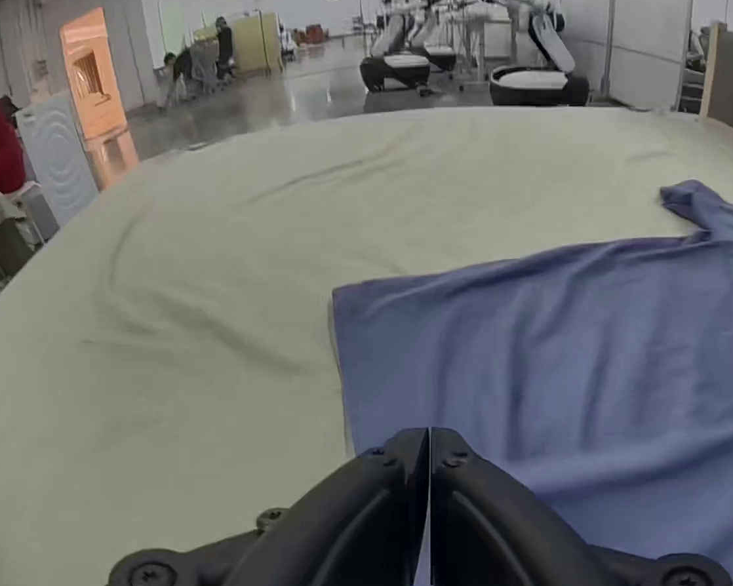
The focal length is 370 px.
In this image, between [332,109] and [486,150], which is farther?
[332,109]

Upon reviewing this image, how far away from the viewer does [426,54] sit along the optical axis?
408.2 centimetres

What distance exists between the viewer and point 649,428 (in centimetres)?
19.1

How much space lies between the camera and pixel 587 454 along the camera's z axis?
19.1cm

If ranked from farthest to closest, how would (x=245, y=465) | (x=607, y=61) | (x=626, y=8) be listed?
(x=607, y=61), (x=626, y=8), (x=245, y=465)

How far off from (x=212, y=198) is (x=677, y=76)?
311.0cm

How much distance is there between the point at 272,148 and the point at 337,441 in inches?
28.64

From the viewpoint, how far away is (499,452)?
0.212 metres

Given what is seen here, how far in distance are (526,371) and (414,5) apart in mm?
3885

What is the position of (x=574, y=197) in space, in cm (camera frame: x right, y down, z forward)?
(28.9, -13.4, 45.6)

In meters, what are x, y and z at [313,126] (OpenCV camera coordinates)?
(-0.150, -0.429, 0.905)

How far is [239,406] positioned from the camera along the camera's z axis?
0.905 feet

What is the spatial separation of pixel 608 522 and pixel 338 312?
268 mm

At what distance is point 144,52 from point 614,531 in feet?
25.740

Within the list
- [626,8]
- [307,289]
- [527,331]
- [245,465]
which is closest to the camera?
[245,465]

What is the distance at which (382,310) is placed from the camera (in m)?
0.333

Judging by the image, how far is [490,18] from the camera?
9.352 feet

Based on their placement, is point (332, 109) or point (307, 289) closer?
point (307, 289)

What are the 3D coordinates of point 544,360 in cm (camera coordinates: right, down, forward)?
(13.5, 5.4, 26.1)

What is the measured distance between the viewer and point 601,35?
2475mm

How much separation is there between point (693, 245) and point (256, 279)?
1.721 ft

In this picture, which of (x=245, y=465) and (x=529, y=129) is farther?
(x=529, y=129)

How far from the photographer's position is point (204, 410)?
277mm
